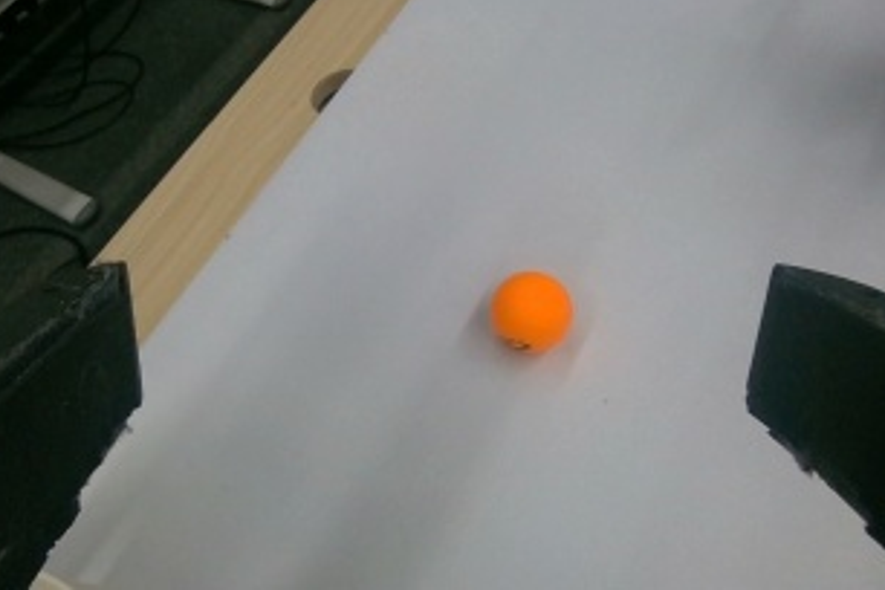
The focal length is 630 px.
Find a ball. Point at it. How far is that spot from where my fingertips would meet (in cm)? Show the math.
Where the fingertips would meet: pixel (440, 284), depth ~ 11.4 cm
Ball: pixel (530, 313), depth ~ 30.1 cm
Ahead = object depth - fingertip depth = 30.1 - 11.4 = 18.7 cm
Right of the fingertips ~ 5.9 cm
Down from the fingertips ~ 2.6 cm
Total distance = sqrt(ahead**2 + right**2 + down**2) = sqrt(18.7**2 + 5.9**2 + 2.6**2) = 19.8 cm
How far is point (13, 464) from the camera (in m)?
0.061
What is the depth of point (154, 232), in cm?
44.9
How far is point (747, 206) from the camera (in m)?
0.345
